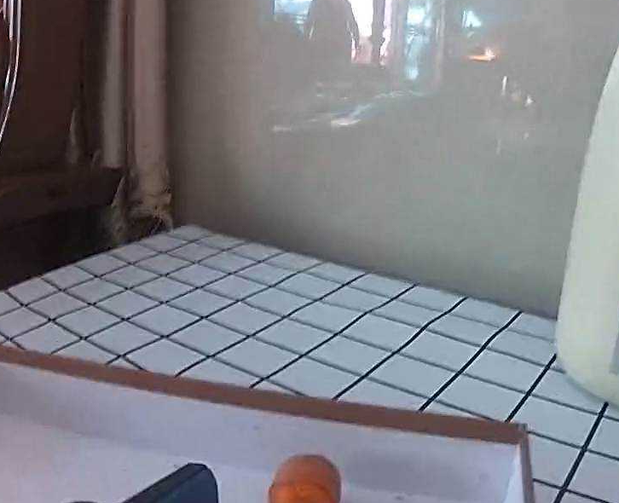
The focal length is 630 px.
<question>between the spot at x=500, y=398 and the spot at x=182, y=400 which is further from camera
A) the spot at x=182, y=400
B) the spot at x=500, y=398</question>
<answer>B)</answer>
<question>Find the depth of the spot at x=73, y=123.
A) 1310 millimeters
B) 364 millimeters
C) 2487 millimeters
D) 690 millimeters</question>
<answer>D)</answer>
<question>Is the spot at x=556, y=163 farther from the camera than the spot at x=321, y=481, or is it the other way around?
A) the spot at x=556, y=163
B) the spot at x=321, y=481</question>
<answer>A)</answer>
<question>please estimate depth for the spot at x=212, y=84
A) 1172 millimeters
B) 684 millimeters
C) 2010 millimeters
D) 3447 millimeters</question>
<answer>B)</answer>
